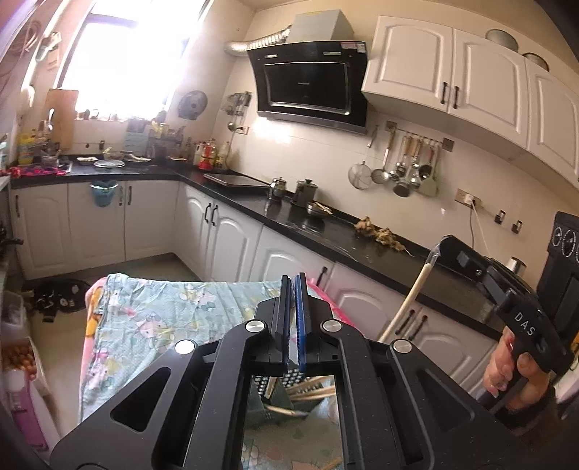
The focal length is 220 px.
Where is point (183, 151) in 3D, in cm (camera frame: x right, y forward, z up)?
(-94.5, 174.7, 74.1)

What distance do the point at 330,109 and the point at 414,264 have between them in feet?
3.327

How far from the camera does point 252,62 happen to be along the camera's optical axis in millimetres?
1262

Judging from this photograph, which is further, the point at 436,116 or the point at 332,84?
the point at 332,84

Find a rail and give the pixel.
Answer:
[418,136]

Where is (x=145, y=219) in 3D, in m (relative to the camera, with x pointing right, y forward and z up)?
(-0.988, 1.301, 0.101)

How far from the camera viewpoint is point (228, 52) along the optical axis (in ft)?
5.295

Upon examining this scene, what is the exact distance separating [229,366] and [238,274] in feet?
3.908

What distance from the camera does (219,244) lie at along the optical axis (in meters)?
1.265

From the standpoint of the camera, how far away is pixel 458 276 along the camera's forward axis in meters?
0.954

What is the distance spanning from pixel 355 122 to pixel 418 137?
388 mm

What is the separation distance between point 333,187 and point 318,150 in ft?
0.910

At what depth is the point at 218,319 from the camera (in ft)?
1.852

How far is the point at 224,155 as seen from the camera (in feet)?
5.866

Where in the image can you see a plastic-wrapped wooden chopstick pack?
[417, 283]

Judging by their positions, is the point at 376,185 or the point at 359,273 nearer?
the point at 359,273

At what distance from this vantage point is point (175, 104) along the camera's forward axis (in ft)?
5.065

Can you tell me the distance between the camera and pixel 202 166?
5.534ft

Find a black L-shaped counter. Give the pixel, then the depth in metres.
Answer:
[326,231], 1.032 metres

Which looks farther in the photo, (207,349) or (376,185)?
(376,185)

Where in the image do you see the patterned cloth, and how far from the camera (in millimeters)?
(163, 311), 511 millimeters
